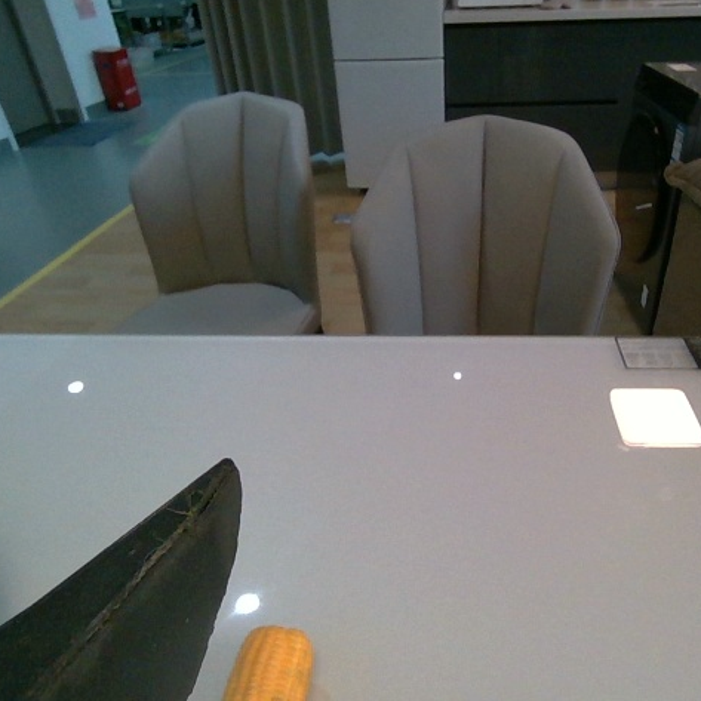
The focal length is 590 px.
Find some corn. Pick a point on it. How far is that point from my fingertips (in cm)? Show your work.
Where the fingertips would meet: at (481, 485), depth ~ 10.0 cm
Corn: at (267, 666), depth ~ 37.1 cm
Forward = object depth - fingertip depth = 37.1 - 10.0 = 27.1 cm
Right of the fingertips ~ -11.4 cm
Down from the fingertips ~ 17.6 cm
Distance = sqrt(forward**2 + right**2 + down**2) = sqrt(27.1**2 + (-11.4)**2 + 17.6**2) = 34.3 cm
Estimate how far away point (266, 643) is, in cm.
38.6
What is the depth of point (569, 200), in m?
0.987
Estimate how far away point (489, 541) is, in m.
0.532
